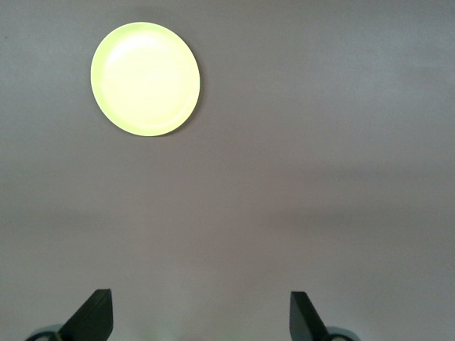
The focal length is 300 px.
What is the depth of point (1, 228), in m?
0.601
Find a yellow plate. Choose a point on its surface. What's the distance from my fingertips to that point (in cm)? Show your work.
Where the fingertips would meet: at (204, 299), depth ≈ 16.4 cm
Yellow plate: at (145, 73), depth ≈ 52.2 cm
Forward = object depth - fingertip depth = 52.2 - 16.4 = 35.8 cm
Right of the fingertips ≈ -12.6 cm
Down from the fingertips ≈ -25.9 cm
Distance = sqrt(forward^2 + right^2 + down^2) = sqrt(35.8^2 + (-12.6)^2 + (-25.9)^2) = 45.9 cm
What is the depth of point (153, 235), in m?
0.616
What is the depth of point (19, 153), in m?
0.559
